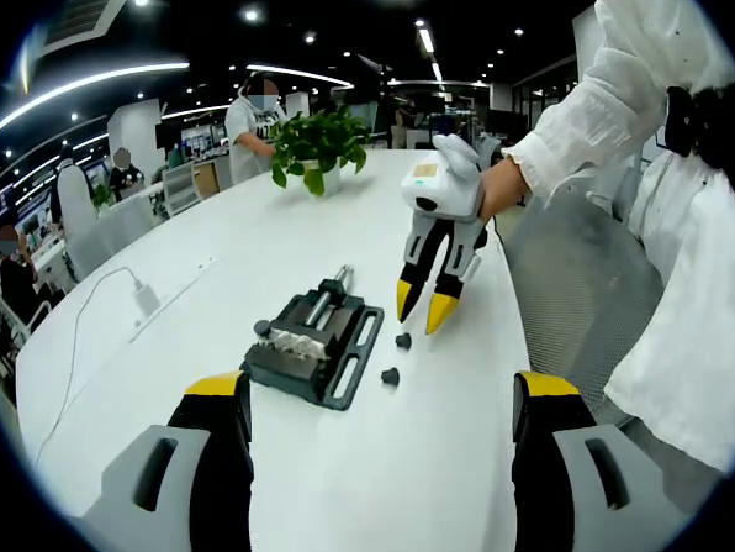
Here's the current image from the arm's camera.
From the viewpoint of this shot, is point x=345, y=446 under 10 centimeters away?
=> No.
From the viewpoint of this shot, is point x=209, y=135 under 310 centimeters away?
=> No.
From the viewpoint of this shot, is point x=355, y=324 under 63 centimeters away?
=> Yes.
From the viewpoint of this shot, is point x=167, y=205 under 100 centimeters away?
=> No.
